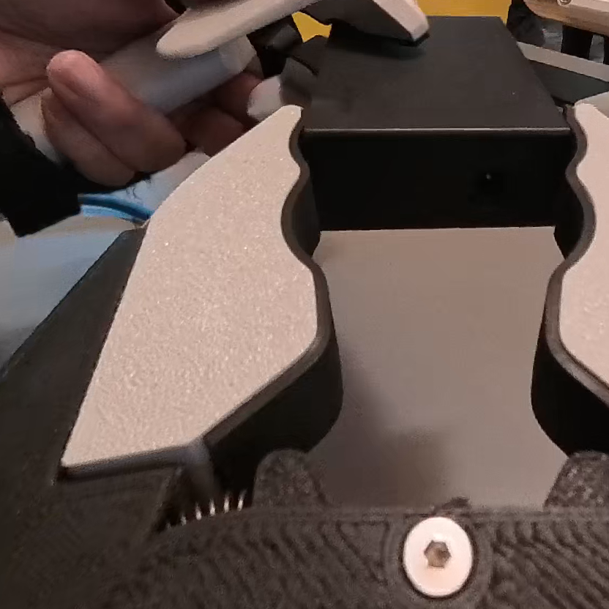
I need to know if the spot at pixel [58, 415] is closer than 200 millimeters to the camera. Return a boolean.
True
How far into the scene is the black switch near [435, 113], counting from the camera? Answer in a sentence.
In this image, the depth of the black switch near [435, 113] is roughly 112 millimeters.
I need to know if the spot at pixel [230, 1] is closer than 290 millimeters to the camera. Return a boolean.
True
Measure how far the black switch near [435, 113] and the spot at pixel [230, 1] are from each other. Answer in a sentence.
distance from the black switch near [435, 113] to the spot at pixel [230, 1] is roughly 83 millimeters
How far is the spot at pixel [444, 74] from where the picture was taken? Answer in a sentence.
The distance between the lens and the spot at pixel [444, 74] is 125 millimeters.
